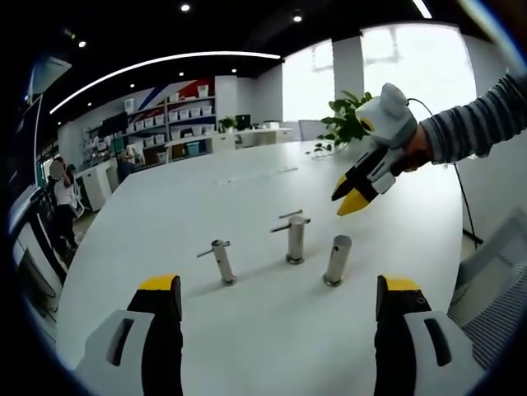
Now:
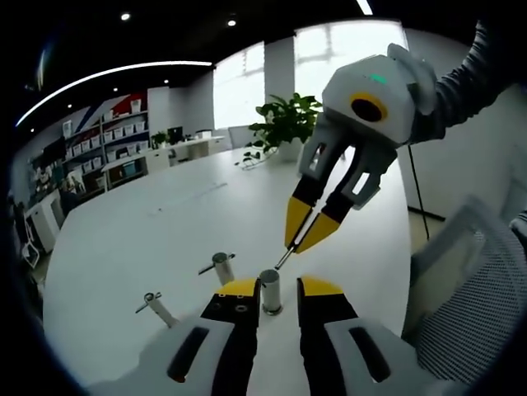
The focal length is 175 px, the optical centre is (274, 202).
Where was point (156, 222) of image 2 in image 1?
[225, 191]
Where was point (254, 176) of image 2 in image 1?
[323, 166]
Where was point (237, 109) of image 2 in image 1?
[308, 102]
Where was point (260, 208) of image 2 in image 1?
[329, 193]
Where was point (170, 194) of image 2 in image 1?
[240, 170]
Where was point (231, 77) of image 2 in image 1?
[301, 71]
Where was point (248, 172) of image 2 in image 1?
[317, 162]
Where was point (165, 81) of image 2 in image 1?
[233, 70]
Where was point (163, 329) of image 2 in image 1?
[216, 283]
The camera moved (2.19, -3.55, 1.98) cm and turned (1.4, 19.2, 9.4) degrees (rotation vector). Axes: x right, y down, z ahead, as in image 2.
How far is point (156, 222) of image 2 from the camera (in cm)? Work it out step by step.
Match in image 1: (225, 191)
Lens distortion: too large to triangulate
Depth by eye ≈ 36.9 cm
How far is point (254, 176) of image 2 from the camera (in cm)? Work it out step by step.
Match in image 1: (323, 166)
Lens distortion: small
Without the rotation = (323, 166) rotated by (-1.4, -19.2, -9.4) degrees = (257, 169)
Parallax in y = 169 - 176 = -7 px, too small to triangulate
Depth by eye ≈ 66.6 cm
